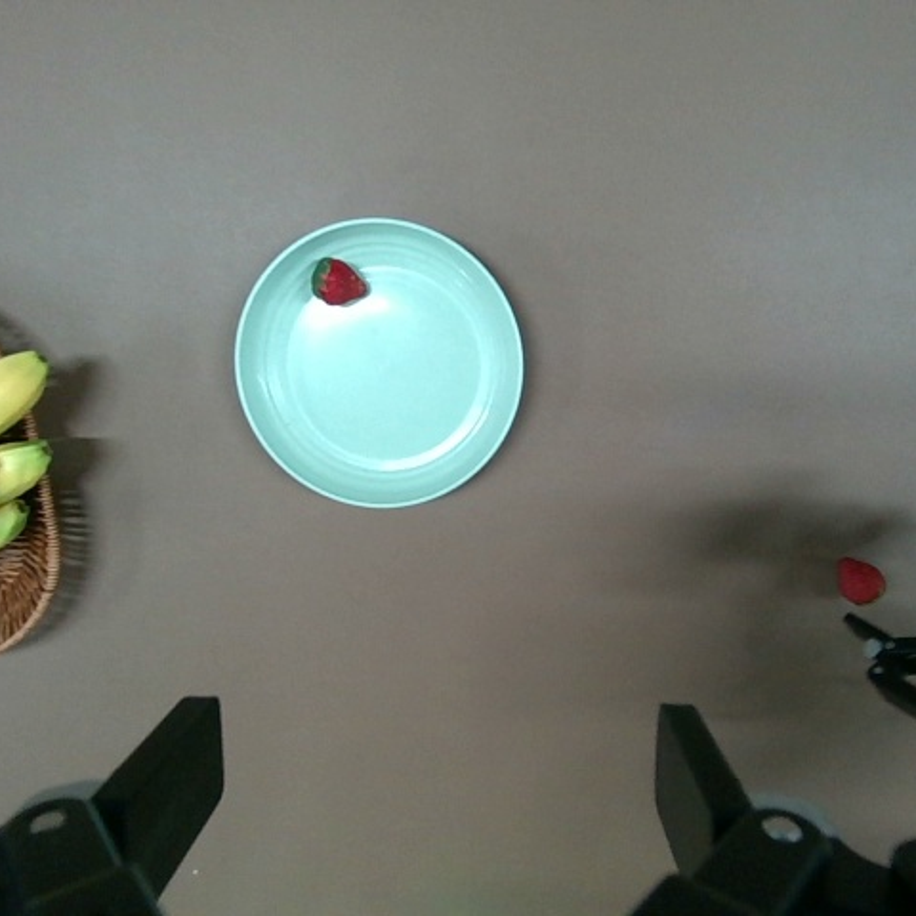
To line the gripper up with the small red strawberry at (338, 285), it should move 89 millimeters left and 153 millimeters up.
Laterally, the plate at (380, 399) lies away from the gripper tips by 66 millimeters left.
Along the gripper's pointing direction, the plate at (380, 399) lies ahead of the fingertips by 373 millimeters.
The small red strawberry at (338, 285) sits 492 millimeters from the camera.
